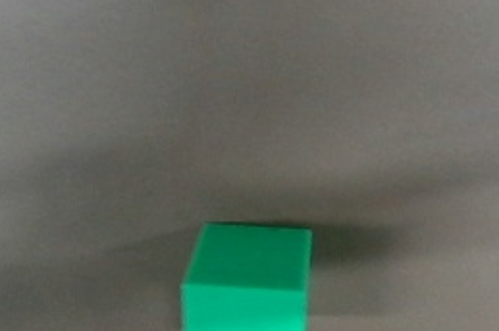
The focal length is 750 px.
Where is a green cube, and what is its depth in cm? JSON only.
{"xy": [249, 272], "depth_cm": 22.2}
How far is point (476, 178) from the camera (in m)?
0.232
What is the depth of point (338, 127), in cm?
22.8
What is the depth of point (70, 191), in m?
0.242
